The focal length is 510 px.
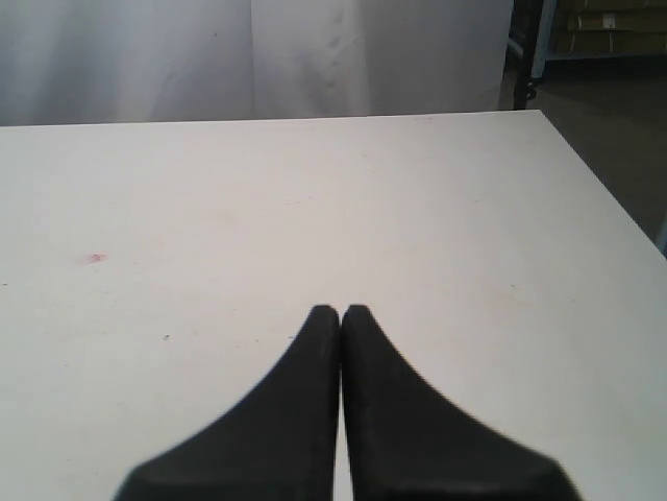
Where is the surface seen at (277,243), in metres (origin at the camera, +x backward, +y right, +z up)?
(-0.457, -0.049, -0.013)

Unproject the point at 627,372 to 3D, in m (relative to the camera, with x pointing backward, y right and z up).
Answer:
(-0.335, 0.191, -0.092)

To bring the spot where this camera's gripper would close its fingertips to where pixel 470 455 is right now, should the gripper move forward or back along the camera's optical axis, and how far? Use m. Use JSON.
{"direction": "back", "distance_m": 0.062}

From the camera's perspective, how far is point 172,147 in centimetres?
61.9

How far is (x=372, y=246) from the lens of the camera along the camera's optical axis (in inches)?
17.75

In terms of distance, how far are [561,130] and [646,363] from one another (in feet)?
7.71

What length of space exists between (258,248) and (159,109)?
1.670 ft

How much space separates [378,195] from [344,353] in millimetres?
427

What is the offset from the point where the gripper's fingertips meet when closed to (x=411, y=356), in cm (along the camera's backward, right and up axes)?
(-22.9, 5.2, -5.3)

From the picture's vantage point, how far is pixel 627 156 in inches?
87.84

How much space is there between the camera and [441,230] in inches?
18.44

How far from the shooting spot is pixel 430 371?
33.9cm

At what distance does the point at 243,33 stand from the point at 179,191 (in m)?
0.37

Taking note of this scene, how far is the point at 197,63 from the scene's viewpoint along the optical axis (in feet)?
2.68

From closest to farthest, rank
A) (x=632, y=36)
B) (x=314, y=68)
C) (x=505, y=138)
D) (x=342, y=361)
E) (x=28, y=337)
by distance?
1. (x=342, y=361)
2. (x=28, y=337)
3. (x=505, y=138)
4. (x=314, y=68)
5. (x=632, y=36)

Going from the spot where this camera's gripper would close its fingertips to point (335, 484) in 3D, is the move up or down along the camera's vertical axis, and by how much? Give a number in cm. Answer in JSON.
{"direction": "down", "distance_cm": 10.6}

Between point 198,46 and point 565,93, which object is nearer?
point 198,46

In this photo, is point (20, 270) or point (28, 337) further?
point (20, 270)

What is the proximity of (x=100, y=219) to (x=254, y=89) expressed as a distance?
0.41 m

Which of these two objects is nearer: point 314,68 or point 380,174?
point 380,174

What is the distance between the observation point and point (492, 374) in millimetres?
336

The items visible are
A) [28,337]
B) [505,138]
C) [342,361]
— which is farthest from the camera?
[505,138]

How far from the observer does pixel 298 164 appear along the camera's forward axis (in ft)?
1.90

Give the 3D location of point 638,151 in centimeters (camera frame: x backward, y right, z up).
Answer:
(-225.5, 133.0, 33.6)

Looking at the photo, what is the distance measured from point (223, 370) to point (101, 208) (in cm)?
25.5

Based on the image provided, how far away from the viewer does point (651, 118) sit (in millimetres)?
2528

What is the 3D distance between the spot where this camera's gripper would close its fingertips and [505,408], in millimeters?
233
